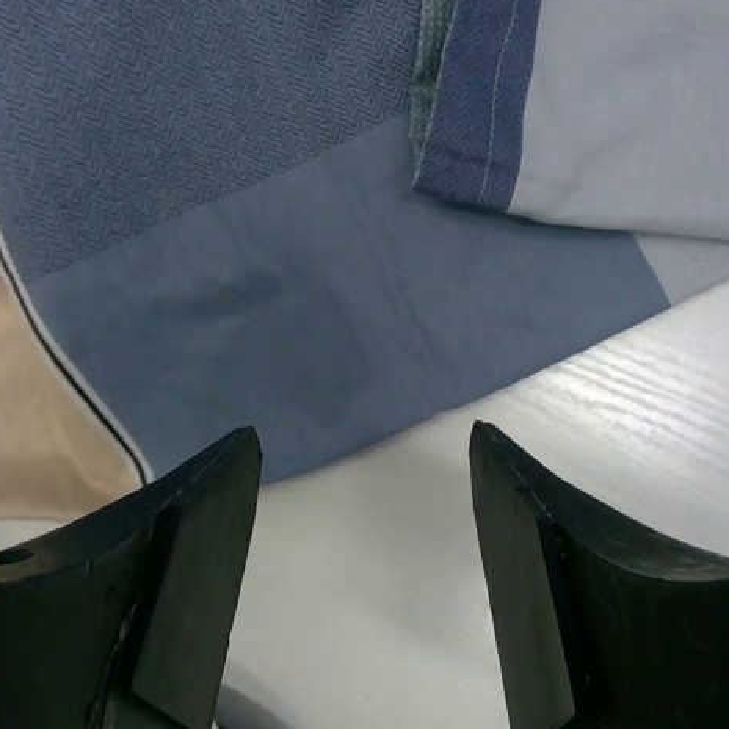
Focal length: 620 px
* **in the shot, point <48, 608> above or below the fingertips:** below
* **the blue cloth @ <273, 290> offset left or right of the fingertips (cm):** 3.6 left
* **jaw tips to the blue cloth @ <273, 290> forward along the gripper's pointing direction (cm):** 8.5
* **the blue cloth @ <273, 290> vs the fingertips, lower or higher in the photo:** higher
